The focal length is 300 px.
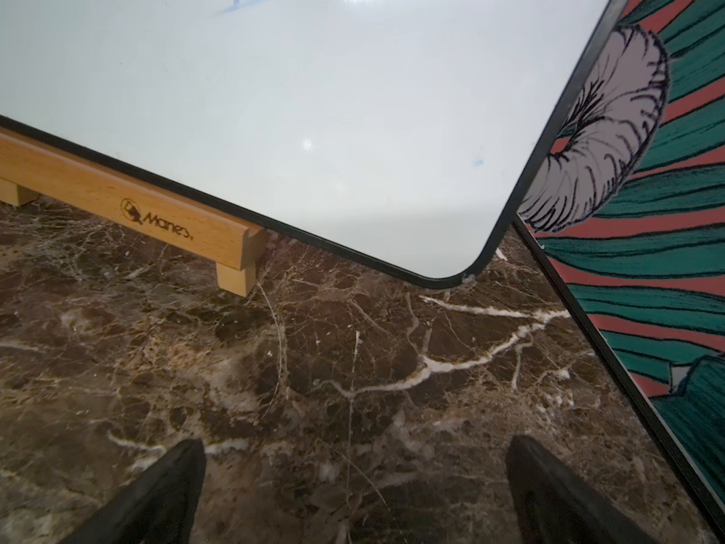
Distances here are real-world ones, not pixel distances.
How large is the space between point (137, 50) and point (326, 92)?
0.295 ft

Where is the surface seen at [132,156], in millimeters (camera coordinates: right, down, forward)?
(-122, -57, 157)

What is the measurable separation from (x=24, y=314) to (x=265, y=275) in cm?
12.5

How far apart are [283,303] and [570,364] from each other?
19.4 centimetres

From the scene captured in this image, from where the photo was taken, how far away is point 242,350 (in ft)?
0.549

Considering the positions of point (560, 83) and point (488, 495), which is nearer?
point (560, 83)

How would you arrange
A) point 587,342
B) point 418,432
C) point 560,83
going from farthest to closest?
1. point 587,342
2. point 418,432
3. point 560,83

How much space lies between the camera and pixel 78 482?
119 mm

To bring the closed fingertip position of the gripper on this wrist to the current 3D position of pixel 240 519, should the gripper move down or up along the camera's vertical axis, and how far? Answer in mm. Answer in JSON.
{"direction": "down", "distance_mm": 44}

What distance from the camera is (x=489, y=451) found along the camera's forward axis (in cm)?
16.3

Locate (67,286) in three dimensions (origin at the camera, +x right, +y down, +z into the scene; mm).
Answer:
(-170, 8, 168)

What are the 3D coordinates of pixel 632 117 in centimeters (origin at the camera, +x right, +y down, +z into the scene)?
(22.9, -12.2, 27.2)

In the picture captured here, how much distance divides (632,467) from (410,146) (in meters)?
0.206

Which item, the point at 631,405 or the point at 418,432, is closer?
the point at 418,432

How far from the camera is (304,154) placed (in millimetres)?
142

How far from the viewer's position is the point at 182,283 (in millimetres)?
184

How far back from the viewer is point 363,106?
0.130 m

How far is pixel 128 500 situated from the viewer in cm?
6.6

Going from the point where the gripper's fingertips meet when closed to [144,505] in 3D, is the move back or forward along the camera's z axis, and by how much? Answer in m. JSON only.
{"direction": "back", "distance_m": 0.026}

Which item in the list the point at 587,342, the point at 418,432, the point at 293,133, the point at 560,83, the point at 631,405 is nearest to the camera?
the point at 560,83

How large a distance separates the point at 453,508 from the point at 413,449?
0.094ft

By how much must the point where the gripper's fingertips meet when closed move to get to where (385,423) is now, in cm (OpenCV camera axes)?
(1.5, 2.2, 6.6)

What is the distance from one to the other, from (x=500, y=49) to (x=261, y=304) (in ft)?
0.539

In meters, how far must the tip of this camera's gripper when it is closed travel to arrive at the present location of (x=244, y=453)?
0.073

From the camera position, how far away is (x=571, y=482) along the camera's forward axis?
7.0 centimetres

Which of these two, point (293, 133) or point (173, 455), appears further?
point (293, 133)

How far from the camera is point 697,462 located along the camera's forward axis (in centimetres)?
23.4
